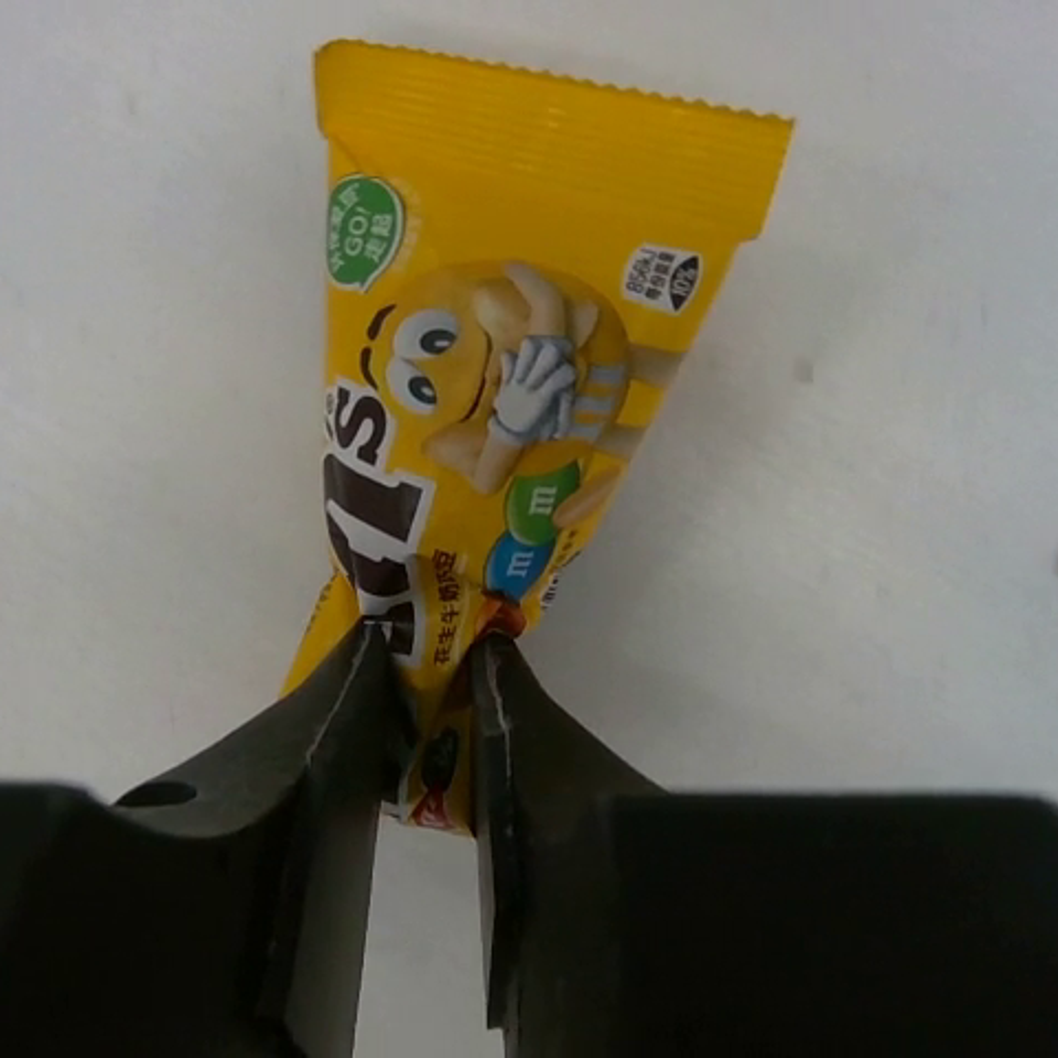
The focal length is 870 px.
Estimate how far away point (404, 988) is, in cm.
17.6
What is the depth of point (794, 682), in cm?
15.3
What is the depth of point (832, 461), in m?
0.146
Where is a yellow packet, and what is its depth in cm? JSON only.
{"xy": [536, 230], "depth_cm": 11.5}
